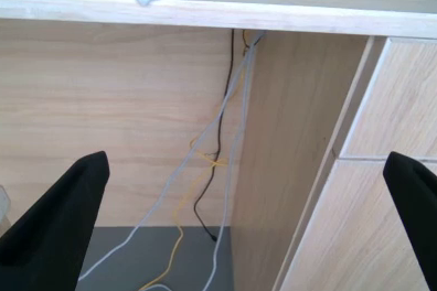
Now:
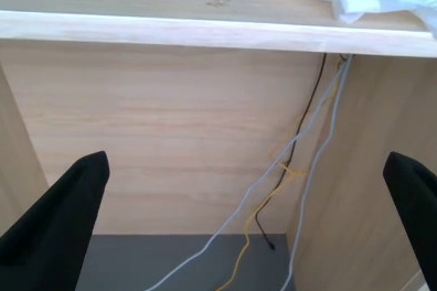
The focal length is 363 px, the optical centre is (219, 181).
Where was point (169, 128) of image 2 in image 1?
[91, 118]
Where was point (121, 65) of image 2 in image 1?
[31, 54]
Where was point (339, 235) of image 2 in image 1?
[251, 224]
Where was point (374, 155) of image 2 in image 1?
[267, 142]
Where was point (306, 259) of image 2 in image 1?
[237, 250]
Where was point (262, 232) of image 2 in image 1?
[201, 223]
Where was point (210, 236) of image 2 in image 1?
[152, 227]
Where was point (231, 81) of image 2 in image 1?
[143, 69]
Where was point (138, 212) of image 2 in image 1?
hidden
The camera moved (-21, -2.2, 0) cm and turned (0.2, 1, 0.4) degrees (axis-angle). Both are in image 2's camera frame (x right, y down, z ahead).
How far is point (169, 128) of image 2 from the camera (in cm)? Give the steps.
Same point in image 1: (91, 118)
Lens distortion: small
Corrected for the turn = (91, 118) rotated by (-0.2, -1, -0.4) degrees = (83, 120)
Disparity in x = 83 - 169 = -86 px
Pixels from centre = 83 - 219 = -136 px
Depth = (focal length * move right - pixels from centre * move ahead) / disparity = (363 * (-21) - (-136) * 0) / (-86) = (-7623 - 0) / (-86) = -7623 / (-86) = 88.6 cm
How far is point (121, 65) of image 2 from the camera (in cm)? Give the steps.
Same point in image 1: (31, 54)
Lens distortion: small
Corrected for the turn = (31, 54) rotated by (-0.2, -1, -0.4) degrees = (22, 56)
Disparity in x = 22 - 121 = -99 px
Pixels from centre = 22 - 219 = -197 px
Depth = (focal length * move right - pixels from centre * move ahead) / disparity = (363 * (-21) - (-197) * 0) / (-99) = (-7623 - 0) / (-99) = -7623 / (-99) = 77.0 cm
